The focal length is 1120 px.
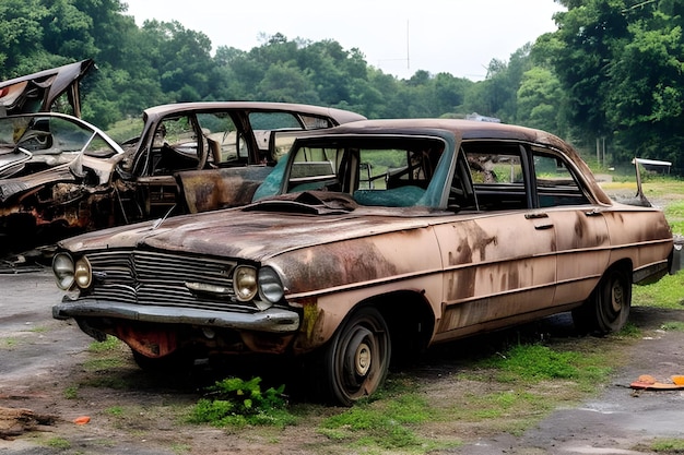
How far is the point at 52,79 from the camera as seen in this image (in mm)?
14320

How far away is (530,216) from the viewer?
7602mm

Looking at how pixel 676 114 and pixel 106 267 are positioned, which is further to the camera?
pixel 676 114

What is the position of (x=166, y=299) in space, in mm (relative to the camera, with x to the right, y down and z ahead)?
(-938, 386, 5992)

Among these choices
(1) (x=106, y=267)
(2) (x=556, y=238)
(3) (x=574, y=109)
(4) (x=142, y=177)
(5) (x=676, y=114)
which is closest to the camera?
(1) (x=106, y=267)

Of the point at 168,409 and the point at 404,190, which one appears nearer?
the point at 168,409

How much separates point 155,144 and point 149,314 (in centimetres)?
696

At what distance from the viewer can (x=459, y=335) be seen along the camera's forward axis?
6.99 m

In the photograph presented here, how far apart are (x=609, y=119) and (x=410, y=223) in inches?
2329

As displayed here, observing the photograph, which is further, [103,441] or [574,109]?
[574,109]

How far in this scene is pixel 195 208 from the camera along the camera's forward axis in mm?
11922

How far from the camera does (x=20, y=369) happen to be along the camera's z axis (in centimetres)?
721

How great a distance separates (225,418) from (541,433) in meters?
1.60

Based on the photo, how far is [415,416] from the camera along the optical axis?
5.97 meters

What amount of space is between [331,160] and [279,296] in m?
2.33

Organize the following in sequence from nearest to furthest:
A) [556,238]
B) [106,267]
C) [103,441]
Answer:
[103,441], [106,267], [556,238]

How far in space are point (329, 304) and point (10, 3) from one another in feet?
226

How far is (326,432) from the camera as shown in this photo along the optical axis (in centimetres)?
556

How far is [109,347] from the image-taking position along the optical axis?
793cm

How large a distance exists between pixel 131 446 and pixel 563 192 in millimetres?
4796

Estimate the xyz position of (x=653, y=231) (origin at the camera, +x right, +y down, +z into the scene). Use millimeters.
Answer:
(2534, 35, 9102)

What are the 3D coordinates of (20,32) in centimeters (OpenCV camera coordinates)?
(-1787, -1086, 6222)

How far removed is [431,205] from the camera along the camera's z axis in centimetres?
699
